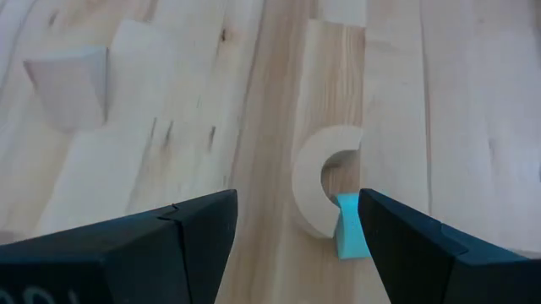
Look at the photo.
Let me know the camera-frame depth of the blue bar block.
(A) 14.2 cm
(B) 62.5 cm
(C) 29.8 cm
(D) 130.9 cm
(A) 14.2 cm
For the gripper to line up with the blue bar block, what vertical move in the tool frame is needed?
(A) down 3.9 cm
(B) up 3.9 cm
(A) down 3.9 cm
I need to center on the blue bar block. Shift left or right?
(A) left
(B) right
(B) right
